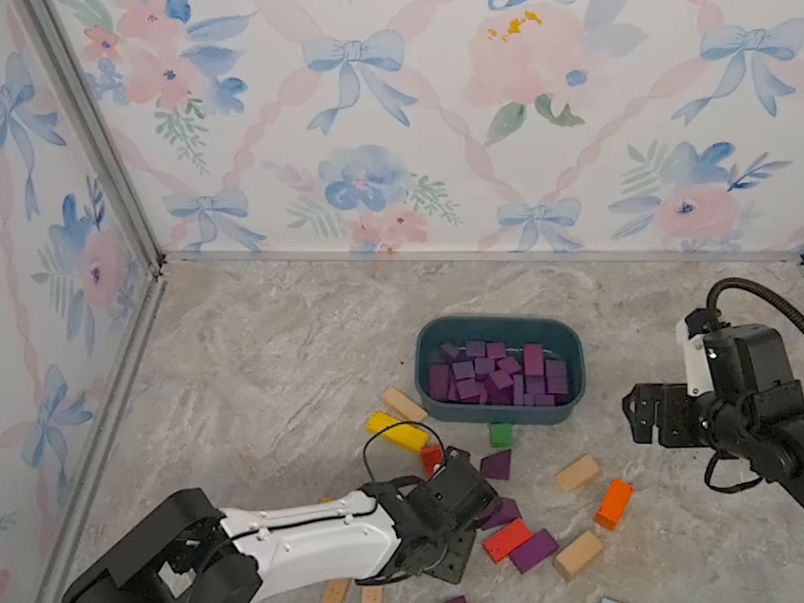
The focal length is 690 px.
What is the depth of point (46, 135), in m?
0.95
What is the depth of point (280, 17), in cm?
93.7
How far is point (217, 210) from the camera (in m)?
1.19
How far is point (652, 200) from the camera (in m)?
1.18
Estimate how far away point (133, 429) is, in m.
1.02
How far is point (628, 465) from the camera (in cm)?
98.3
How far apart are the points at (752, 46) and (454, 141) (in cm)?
44.3
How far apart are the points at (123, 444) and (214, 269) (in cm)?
35.1
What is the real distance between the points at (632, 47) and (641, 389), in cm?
51.6
